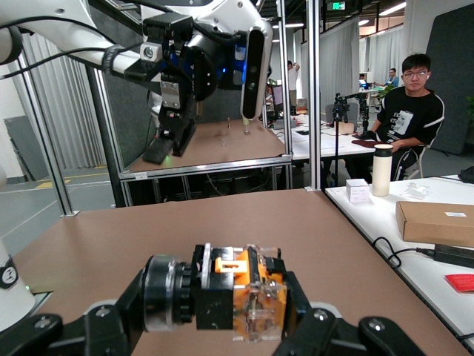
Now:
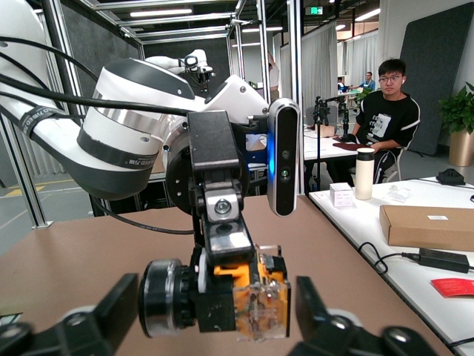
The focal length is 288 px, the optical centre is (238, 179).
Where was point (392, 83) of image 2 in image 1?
[419, 78]
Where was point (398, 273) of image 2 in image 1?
[411, 267]
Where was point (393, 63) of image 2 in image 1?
[419, 58]
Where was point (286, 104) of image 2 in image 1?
moved
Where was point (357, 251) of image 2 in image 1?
[371, 246]
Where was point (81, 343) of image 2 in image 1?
on the gripper
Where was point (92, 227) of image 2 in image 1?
[115, 217]
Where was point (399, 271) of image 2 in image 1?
[413, 265]
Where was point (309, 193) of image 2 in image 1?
[326, 189]
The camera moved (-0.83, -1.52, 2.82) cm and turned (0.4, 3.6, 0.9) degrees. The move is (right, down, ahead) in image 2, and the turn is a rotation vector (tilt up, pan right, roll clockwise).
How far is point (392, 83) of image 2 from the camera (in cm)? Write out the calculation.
Match in image 1: (419, 78)
Lens distortion: small
With the camera's turn undone = (419, 78) rotated by (-0.4, -3.6, -0.9) degrees = (393, 81)
Parallax in y = 81 − 83 = -2 px, too small to triangulate
Estimated depth ≈ 240.9 cm
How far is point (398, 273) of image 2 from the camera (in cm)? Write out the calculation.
Match in image 1: (411, 267)
Lens distortion: small
With the camera's turn undone = (411, 267) rotated by (-0.4, -3.6, -0.9) degrees = (389, 264)
Parallax in x = 389 − 398 = -9 px, too small to triangulate
Estimated depth ≈ 75.5 cm
